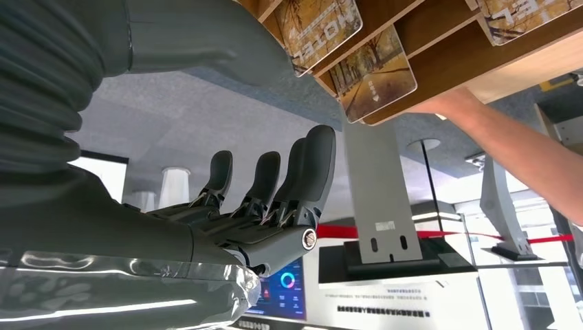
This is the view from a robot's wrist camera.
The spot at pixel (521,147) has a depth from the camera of 0.327 meters.
